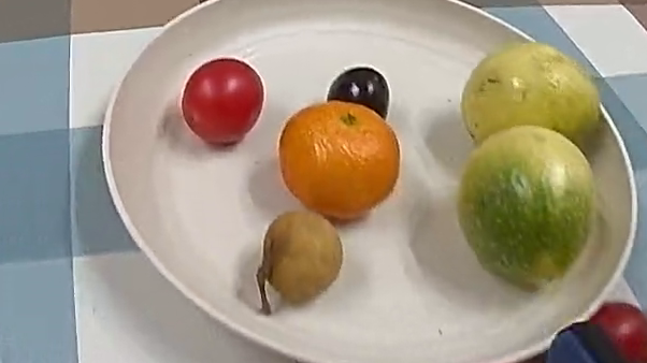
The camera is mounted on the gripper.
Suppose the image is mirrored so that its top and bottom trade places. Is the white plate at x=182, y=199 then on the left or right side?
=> left
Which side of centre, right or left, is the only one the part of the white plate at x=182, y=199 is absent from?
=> right
